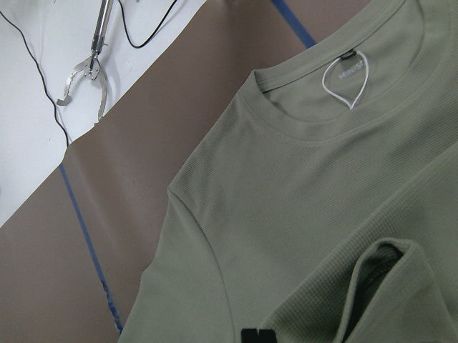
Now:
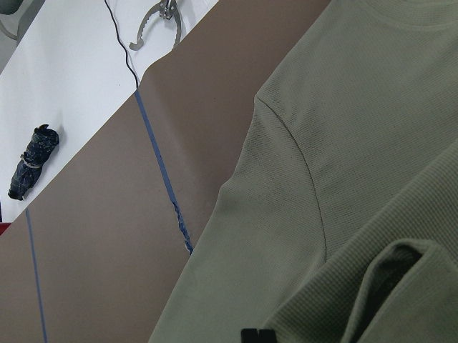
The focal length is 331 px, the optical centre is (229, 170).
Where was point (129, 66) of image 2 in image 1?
[59, 121]
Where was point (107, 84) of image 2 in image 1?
[38, 137]
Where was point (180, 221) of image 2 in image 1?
[109, 300]
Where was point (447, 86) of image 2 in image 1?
[321, 198]
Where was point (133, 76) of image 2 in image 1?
[63, 133]
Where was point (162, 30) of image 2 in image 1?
[89, 88]
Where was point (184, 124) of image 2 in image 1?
[108, 205]
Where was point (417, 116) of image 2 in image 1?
[300, 222]
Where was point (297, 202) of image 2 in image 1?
[209, 291]
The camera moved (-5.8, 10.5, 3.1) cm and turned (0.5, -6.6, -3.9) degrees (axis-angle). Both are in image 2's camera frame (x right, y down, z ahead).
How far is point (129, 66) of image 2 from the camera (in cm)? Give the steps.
Match in image 1: (59, 121)
Lens distortion: small
Without the rotation = (59, 121) rotated by (-0.5, 6.6, 3.9) degrees = (108, 117)
Shift in y = 117 - 66 = 51 px
Pixels from centre = 117 - 170 = -53 px
Depth = (focal length · move down - pixels from centre · move ahead) / shift = (331 · 10.5 - (-53) · 3.1) / 51 = (3475.5 - (-164.3)) / 51 = 3639.8 / 51 = 71.4 cm
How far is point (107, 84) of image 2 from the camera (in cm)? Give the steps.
Match in image 1: (38, 137)
Lens distortion: small
Without the rotation = (38, 137) rotated by (-0.5, 6.6, 3.9) degrees = (88, 131)
Shift in y = 131 - 84 = 47 px
Pixels from centre = 131 - 170 = -39 px
Depth = (focal length · move down - pixels from centre · move ahead) / shift = (331 · 10.5 - (-39) · 3.1) / 47 = (3475.5 - (-120.9)) / 47 = 3596.4 / 47 = 76.5 cm
